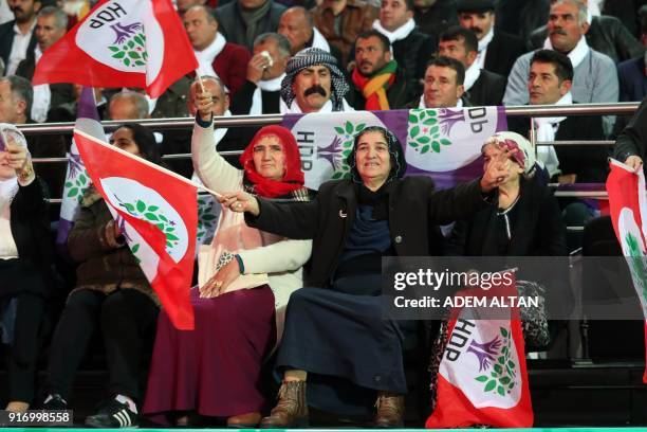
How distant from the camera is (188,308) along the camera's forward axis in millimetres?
12141

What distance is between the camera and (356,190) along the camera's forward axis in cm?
1327

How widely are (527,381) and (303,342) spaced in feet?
3.51

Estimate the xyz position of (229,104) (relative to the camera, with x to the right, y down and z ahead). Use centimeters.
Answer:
(-62, -74, 1753)

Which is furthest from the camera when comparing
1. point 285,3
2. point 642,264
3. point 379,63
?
point 285,3

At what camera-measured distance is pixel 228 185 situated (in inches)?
541

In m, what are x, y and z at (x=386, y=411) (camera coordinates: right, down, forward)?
(0.29, 0.89, 12.09)

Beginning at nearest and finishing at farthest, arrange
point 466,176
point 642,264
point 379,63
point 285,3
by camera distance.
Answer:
point 642,264, point 466,176, point 379,63, point 285,3

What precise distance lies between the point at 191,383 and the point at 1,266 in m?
1.77

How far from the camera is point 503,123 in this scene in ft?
46.8

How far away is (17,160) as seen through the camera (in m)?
13.5

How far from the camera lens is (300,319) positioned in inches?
488

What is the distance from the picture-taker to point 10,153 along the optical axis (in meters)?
13.4

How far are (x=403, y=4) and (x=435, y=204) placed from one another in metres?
6.16

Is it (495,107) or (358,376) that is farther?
(495,107)

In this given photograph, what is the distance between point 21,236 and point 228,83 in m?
4.96

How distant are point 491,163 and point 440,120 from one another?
1.61 m

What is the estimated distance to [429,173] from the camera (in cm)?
1430

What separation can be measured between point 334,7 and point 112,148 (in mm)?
7946

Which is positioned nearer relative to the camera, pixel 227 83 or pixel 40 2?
pixel 227 83

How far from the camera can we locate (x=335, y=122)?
14.5 metres

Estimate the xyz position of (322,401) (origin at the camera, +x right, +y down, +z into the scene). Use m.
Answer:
(0.00, 0.86, 12.38)

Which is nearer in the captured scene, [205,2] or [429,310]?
[429,310]
